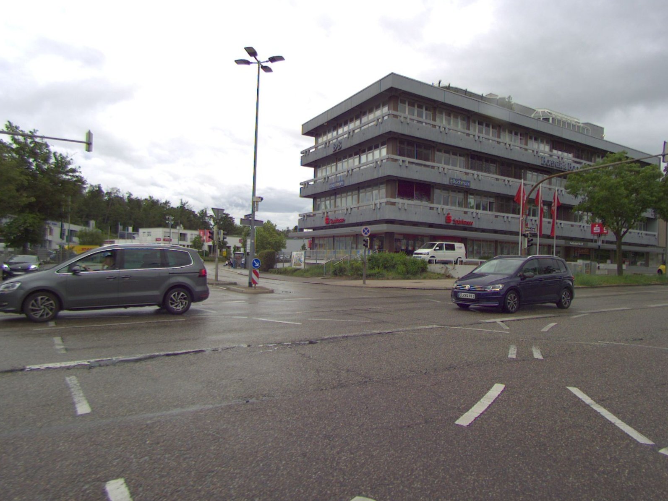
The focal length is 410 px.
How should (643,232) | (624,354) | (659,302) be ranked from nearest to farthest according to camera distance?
(624,354), (659,302), (643,232)

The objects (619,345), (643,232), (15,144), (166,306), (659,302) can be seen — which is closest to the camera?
(619,345)

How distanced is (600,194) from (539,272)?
850 inches

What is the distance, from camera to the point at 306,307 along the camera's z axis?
11.5 metres

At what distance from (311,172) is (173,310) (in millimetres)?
43195

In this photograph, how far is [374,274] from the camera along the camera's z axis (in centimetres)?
3078

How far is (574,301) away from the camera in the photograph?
13.6 m

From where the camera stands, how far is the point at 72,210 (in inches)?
1744

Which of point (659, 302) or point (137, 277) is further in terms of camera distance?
point (659, 302)

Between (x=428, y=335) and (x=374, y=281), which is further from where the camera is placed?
(x=374, y=281)

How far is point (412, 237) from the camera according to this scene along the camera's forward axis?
46278mm

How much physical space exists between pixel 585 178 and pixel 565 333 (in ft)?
92.3

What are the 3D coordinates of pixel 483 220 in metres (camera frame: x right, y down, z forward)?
(15.83, -3.05, 44.77)

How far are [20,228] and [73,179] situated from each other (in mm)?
6968

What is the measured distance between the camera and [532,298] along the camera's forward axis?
41.2 ft

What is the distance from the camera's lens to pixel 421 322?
935 centimetres

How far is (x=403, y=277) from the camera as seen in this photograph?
27824 millimetres

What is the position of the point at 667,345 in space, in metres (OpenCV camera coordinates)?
(5.62, 1.55, 7.23)

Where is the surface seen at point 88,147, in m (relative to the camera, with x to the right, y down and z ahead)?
(-10.94, -4.43, 17.97)

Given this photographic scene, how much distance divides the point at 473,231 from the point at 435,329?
37.1 metres

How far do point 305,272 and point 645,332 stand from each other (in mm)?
28635

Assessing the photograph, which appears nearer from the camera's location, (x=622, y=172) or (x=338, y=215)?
(x=622, y=172)

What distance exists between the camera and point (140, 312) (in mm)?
10036
